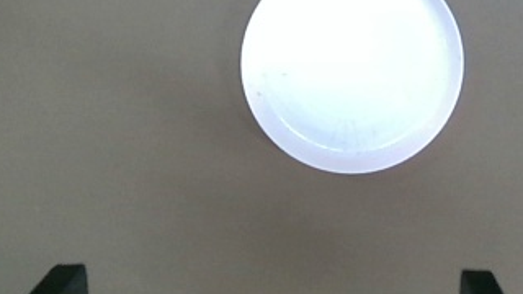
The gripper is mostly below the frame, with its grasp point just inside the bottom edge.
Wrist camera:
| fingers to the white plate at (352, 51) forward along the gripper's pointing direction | 38 centimetres |
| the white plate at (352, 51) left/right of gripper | right |
